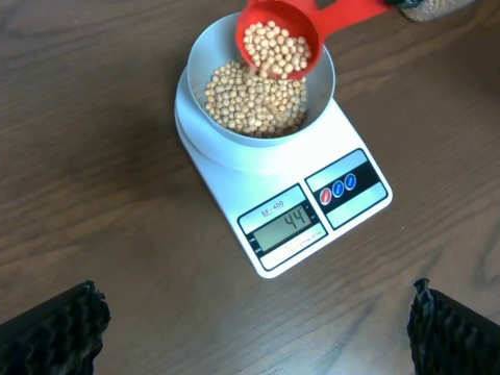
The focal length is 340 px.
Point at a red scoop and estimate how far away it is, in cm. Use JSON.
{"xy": [313, 22], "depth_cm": 22.6}
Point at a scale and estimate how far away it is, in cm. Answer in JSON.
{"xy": [298, 189], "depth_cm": 31.5}
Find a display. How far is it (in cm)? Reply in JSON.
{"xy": [294, 220], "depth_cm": 31.1}
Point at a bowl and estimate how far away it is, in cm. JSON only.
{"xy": [215, 51], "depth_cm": 29.7}
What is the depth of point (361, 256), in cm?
32.5
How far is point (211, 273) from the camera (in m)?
0.308
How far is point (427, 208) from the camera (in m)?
0.345
